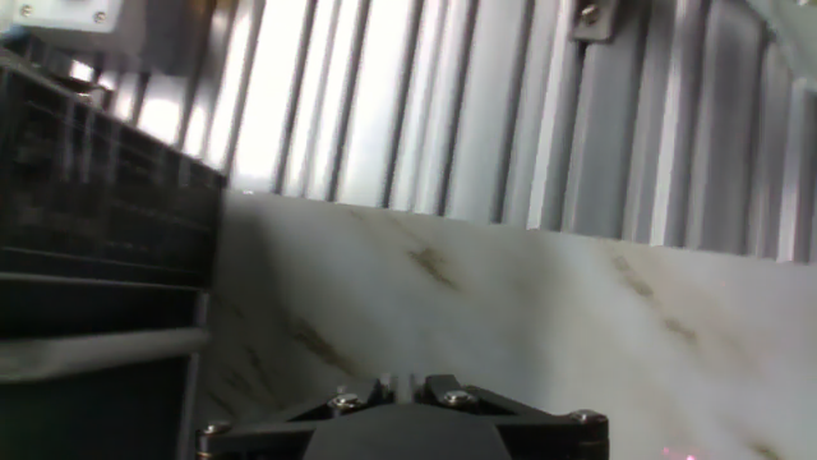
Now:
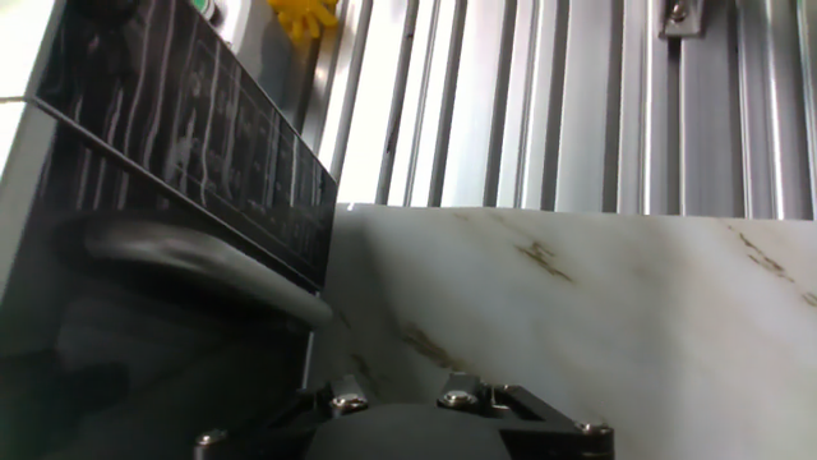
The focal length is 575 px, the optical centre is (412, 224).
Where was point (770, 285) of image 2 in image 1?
[634, 304]
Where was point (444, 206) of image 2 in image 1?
[341, 200]
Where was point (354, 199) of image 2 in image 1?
[249, 182]
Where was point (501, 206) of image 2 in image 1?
[396, 206]
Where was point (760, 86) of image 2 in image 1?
[658, 100]
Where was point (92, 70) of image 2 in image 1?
out of view
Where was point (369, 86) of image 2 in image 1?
[269, 57]
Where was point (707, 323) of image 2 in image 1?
[573, 336]
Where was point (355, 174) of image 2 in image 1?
[251, 158]
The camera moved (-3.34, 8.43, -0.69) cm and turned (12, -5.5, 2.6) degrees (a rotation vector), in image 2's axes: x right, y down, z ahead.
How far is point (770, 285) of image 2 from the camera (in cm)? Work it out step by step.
Match in image 1: (634, 304)
Lens distortion: small
Corrected for the turn = (634, 304) rotated by (-12, 5.5, -2.6) degrees = (721, 426)
Disparity in y = 426 - 285 = 141 px
Pixels from centre = 426 - 224 = 202 px
Depth = (focal length * move down - pixels from centre * move ahead) / disparity = (575 * 8.43 - 202 * (-0.69)) / 141 = (4847.25 - (-139.38)) / 141 = 4986.63 / 141 = 35.4 cm
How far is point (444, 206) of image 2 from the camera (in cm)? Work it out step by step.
Match in image 1: (341, 200)
Lens distortion: small
Corrected for the turn = (341, 200) rotated by (-12, 5.5, -2.6) degrees = (398, 323)
Disparity in y = 323 - 206 = 117 px
Pixels from centre = 323 - 224 = 99 px
Depth = (focal length * move down - pixels from centre * move ahead) / disparity = (575 * 8.43 - 99 * (-0.69)) / 117 = (4847.25 - (-68.31)) / 117 = 4915.56 / 117 = 42.0 cm
